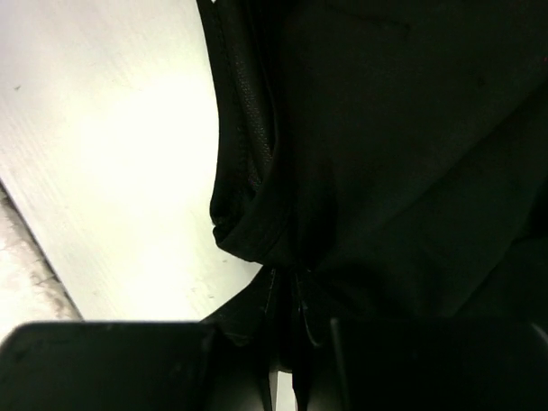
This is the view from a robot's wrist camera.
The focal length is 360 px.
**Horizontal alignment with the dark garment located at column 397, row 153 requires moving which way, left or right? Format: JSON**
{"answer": "right"}

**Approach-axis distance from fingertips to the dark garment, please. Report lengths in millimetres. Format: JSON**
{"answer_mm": 49}

